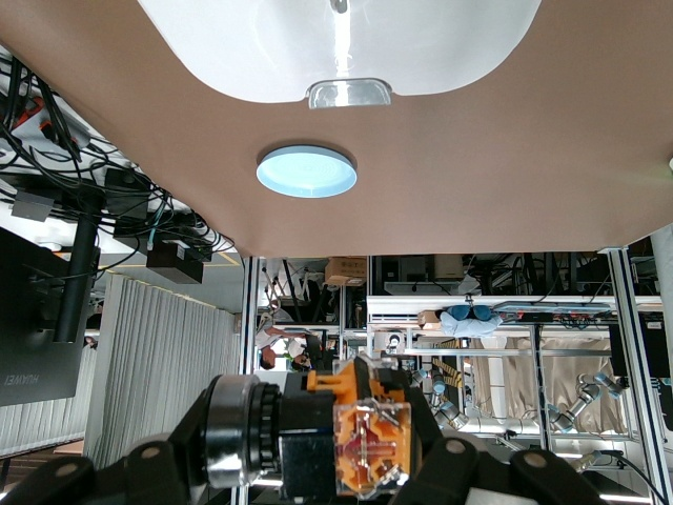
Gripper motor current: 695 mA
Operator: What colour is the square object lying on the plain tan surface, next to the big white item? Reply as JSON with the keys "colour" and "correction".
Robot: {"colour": "pale blue", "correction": "The object is round, not square."}
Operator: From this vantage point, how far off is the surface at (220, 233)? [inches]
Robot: 44.8
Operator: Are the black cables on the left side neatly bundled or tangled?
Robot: The black cables are tangled.
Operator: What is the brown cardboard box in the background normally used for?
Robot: It is normally used for storing or shipping things.
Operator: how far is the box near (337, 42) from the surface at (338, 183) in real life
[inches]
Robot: 21.3
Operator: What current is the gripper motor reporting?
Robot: The gripper motor is reporting a current of 695 mA.
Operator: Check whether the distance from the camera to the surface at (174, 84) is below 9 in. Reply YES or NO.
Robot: NO
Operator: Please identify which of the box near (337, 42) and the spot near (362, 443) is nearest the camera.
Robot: spot near (362, 443)
